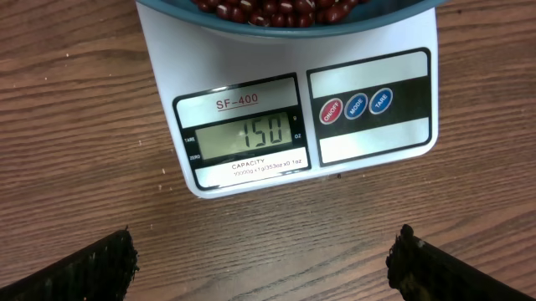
How much is the width of the display near [252, 134]?
=> 0.7 inches.
What's the real length of the display near [252, 134], longest dimension?
=> 2.0 inches.
Depth reading at the display near [252, 134]?
=> 6.0 inches.
